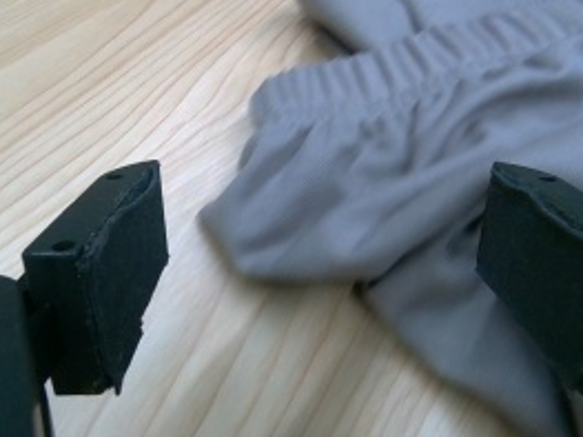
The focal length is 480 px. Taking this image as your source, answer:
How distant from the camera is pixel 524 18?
20.1cm

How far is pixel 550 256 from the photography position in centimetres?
8.2

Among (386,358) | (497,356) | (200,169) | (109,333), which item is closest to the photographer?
(109,333)

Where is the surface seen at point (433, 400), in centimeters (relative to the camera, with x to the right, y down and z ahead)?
(3.8, 4.9, 13.0)

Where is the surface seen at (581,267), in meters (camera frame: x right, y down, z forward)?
(0.045, 0.008, 0.075)

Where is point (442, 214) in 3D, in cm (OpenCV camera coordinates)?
(3.9, -0.1, 12.5)

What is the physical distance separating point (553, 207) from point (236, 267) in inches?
3.47

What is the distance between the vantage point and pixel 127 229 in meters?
0.083

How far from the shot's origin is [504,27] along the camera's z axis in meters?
0.195

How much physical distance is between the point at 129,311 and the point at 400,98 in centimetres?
12.7

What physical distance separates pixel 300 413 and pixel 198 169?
3.30 inches

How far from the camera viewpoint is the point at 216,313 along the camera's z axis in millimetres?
139

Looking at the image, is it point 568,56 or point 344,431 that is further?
point 568,56

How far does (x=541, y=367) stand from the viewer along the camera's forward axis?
0.110 metres

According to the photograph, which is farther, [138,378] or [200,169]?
[200,169]

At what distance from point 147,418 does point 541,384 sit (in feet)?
0.312

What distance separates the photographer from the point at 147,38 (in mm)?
194

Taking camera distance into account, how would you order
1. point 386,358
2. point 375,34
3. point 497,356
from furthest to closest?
point 375,34
point 386,358
point 497,356

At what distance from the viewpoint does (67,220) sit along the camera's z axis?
3.10 inches

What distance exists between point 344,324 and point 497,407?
0.044 metres

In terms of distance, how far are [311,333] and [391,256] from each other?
3.3 centimetres

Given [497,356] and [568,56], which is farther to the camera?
[568,56]

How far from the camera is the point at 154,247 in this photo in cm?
9.4
